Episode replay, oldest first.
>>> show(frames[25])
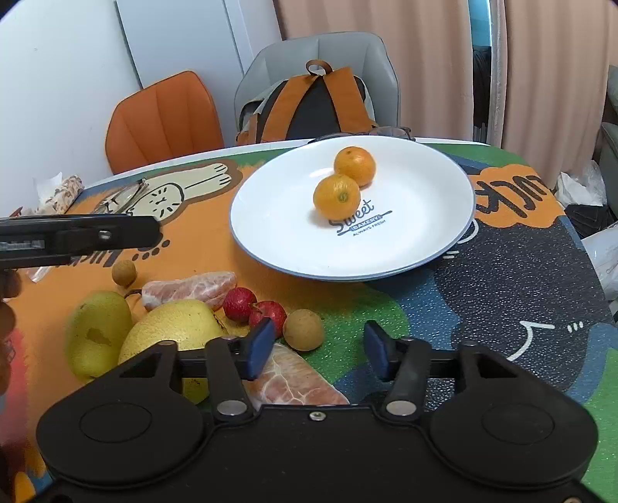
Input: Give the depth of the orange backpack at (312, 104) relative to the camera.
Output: 61.2 cm.
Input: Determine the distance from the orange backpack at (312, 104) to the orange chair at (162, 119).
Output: 67.5 cm.
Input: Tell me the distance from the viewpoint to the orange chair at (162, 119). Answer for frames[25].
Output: 90.6 cm.
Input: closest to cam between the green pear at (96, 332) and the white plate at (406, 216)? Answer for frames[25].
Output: The green pear.
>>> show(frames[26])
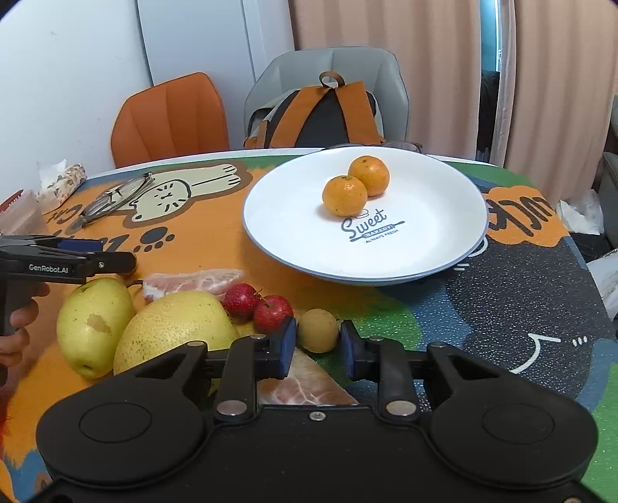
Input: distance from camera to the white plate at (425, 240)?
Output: 23.1 cm.
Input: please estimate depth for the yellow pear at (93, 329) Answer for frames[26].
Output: 12.8 cm.
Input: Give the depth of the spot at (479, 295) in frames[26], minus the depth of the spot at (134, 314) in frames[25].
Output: -3.3 cm.
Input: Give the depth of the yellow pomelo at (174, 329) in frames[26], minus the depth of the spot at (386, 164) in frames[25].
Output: -15.9 cm.
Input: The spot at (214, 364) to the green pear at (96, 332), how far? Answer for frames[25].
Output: 13.0 cm.
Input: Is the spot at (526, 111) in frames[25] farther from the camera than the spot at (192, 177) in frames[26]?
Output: Yes.
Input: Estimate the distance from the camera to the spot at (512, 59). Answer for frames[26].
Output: 88.0 cm.
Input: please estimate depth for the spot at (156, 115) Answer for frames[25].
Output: 88.8 cm.
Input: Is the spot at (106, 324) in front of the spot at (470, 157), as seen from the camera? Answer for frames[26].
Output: Yes.
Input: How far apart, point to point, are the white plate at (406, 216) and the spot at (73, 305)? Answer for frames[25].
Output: 37.8 cm.
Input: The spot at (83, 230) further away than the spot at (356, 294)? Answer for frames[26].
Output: Yes.
